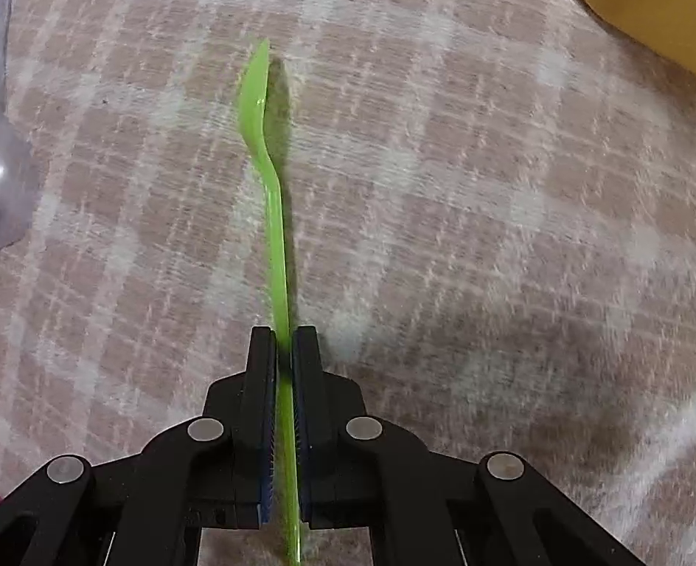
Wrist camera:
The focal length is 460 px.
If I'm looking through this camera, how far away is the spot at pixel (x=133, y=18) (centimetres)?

I'd say 12.9 centimetres.

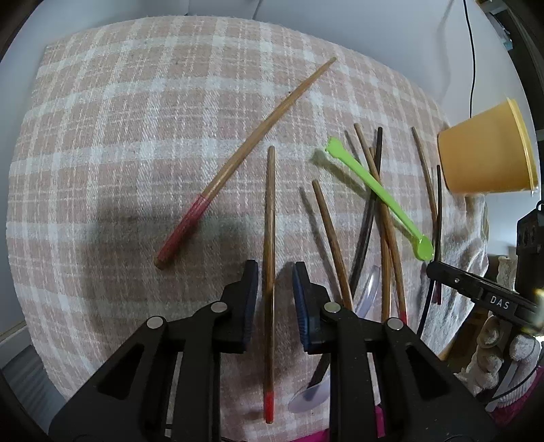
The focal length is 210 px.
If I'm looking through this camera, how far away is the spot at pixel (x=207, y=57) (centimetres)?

I'd say 9.6 centimetres.

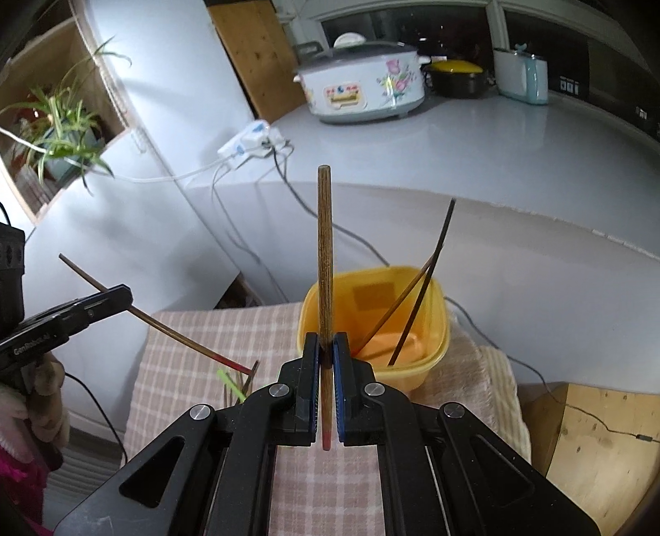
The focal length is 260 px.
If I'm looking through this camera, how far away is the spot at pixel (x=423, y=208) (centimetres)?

I'd say 27.6 centimetres.

